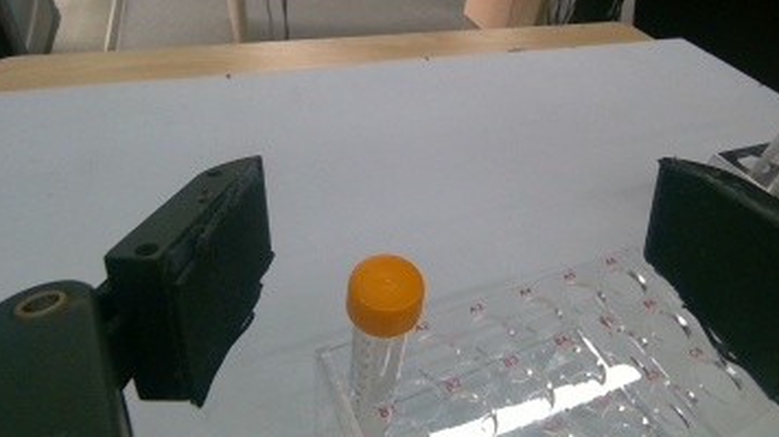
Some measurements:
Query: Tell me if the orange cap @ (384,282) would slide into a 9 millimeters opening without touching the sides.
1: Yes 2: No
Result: 2: No
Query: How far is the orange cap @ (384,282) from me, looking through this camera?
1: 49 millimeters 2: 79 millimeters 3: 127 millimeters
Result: 3: 127 millimeters
